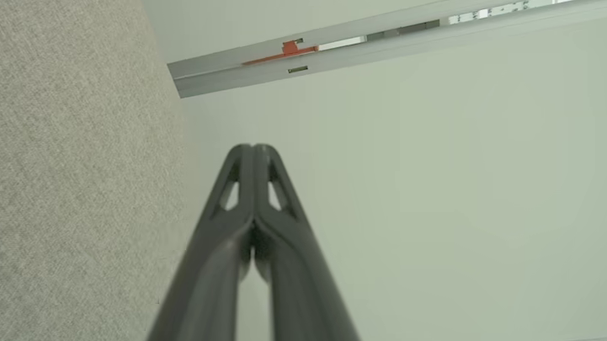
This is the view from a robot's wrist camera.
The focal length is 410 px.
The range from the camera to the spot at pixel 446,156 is 0.877m.
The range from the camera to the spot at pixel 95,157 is 0.249m.
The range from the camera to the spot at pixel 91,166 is 0.243m.
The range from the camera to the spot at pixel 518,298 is 1.135m.
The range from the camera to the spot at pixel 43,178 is 0.200m.
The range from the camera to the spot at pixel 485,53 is 0.752m.
